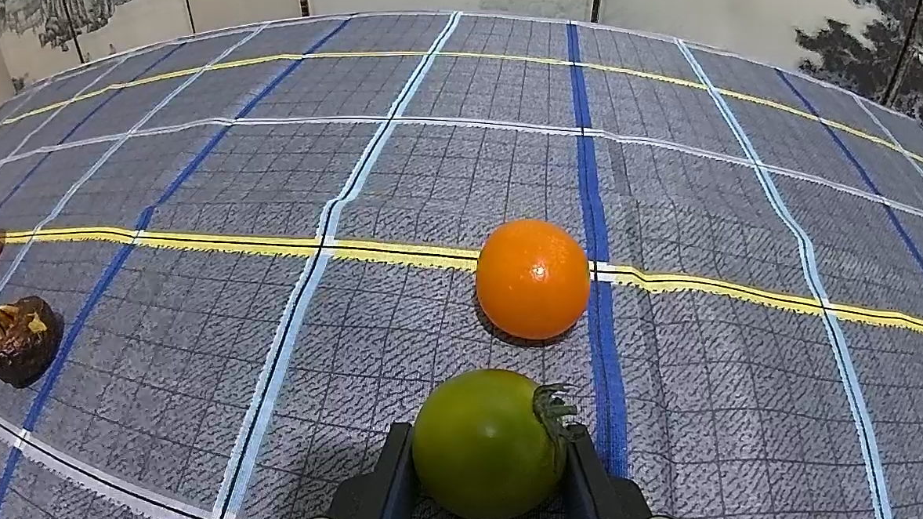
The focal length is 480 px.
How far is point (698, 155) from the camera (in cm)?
23.2
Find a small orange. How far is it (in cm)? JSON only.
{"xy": [530, 268], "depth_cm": 13.3}
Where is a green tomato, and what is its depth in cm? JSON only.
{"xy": [487, 434], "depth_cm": 9.7}
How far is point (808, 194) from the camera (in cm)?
21.7
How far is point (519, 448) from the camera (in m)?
0.096
